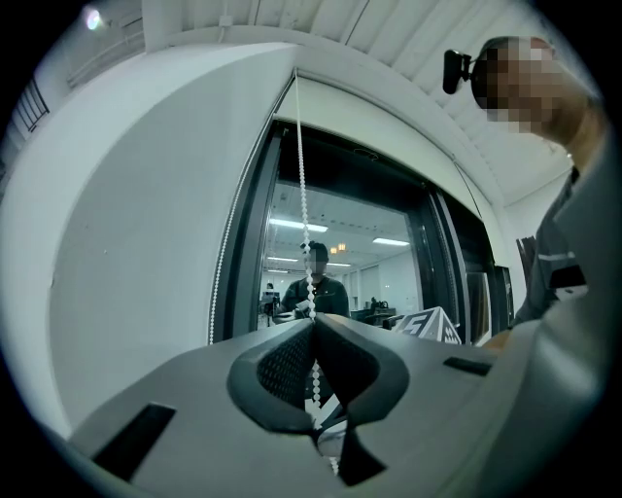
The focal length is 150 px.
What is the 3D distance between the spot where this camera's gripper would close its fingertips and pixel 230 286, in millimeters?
223

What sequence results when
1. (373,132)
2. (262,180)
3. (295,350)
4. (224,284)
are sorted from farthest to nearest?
(373,132), (262,180), (224,284), (295,350)

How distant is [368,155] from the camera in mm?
542

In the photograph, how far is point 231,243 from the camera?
26.4 centimetres

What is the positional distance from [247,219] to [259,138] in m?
0.25

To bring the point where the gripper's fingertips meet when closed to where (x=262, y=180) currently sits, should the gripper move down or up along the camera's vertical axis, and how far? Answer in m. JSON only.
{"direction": "up", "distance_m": 0.231}

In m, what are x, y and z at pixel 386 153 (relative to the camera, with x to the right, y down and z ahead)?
(0.331, -0.412, 0.537)

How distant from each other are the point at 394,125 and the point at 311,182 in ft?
2.41

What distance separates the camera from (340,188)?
66.0cm

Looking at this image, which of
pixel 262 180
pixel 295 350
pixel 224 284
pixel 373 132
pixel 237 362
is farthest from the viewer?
pixel 373 132

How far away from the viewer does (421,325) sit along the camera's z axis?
137 mm

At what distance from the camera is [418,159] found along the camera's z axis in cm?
62.9

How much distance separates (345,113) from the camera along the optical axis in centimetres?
54.2

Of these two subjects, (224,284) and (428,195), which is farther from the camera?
(428,195)

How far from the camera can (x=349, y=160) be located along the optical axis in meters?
0.55

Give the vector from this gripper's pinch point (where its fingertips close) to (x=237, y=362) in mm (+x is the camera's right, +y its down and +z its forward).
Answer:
(-37, -7, -64)

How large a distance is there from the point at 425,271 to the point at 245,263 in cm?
78.3

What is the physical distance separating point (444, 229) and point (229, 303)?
2.913 ft

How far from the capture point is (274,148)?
40.9 cm

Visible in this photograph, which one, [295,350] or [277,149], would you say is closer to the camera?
[295,350]

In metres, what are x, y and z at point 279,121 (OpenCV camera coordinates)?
(-0.116, -0.468, 0.438)

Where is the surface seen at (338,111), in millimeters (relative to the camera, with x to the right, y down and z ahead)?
(129, -628, 527)

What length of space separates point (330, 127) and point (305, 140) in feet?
0.37

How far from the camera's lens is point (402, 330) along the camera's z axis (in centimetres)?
15.5

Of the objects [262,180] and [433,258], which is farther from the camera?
[433,258]

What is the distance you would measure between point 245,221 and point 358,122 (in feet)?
2.24

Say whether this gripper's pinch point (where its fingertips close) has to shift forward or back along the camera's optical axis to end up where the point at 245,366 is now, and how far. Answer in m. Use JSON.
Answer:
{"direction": "back", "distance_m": 0.065}
